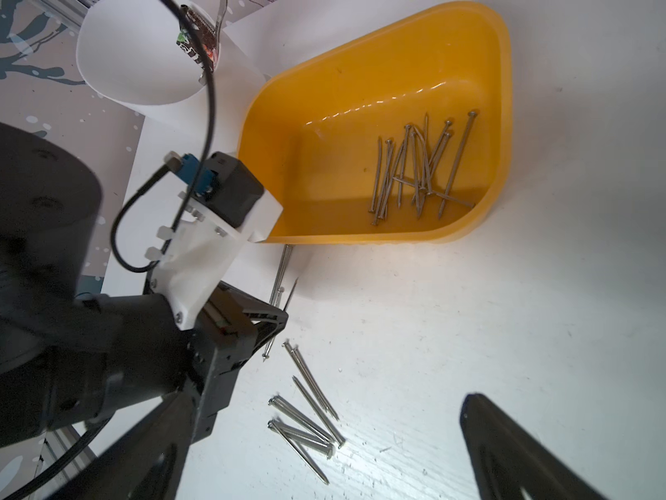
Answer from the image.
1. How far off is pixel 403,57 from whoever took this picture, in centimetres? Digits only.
24.9
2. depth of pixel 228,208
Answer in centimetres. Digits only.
15.1
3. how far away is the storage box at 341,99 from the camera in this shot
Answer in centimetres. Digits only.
29.5
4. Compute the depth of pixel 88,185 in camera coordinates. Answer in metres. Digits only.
0.085
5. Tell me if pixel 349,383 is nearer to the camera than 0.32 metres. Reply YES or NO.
YES.
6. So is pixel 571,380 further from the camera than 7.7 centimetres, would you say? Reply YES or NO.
YES.
